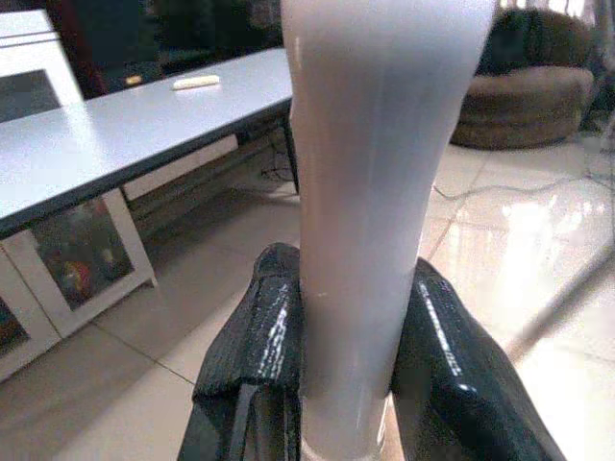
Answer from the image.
Q: What depth would a depth sensor at the camera report for the surface at (266, 313)?
A: 6.2 centimeters
Q: what is distance of the surface at (46, 101) to the camera
A: 102.6 centimeters
Q: What is the direct line distance between the surface at (201, 127) and the surface at (371, 254)?
A: 65.0 centimeters
